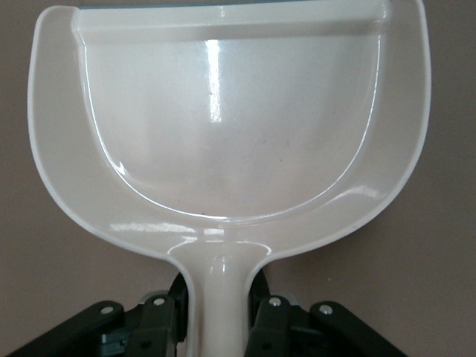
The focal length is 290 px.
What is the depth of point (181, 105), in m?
0.204
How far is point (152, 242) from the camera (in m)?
0.152
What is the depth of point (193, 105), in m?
0.204
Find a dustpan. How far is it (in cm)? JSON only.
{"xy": [220, 140], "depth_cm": 20.3}
